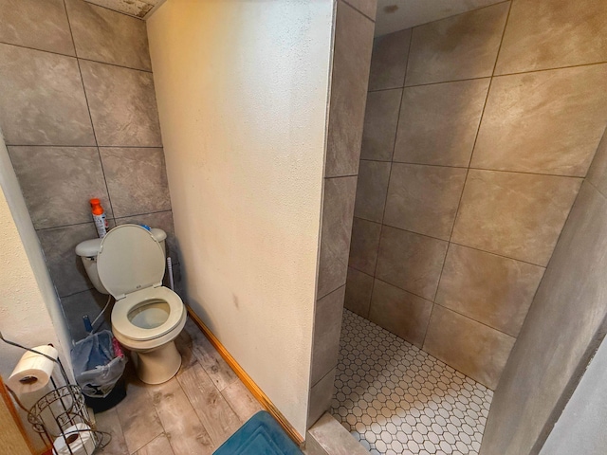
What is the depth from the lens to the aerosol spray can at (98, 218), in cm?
146.9
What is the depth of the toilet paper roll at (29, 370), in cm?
83.5
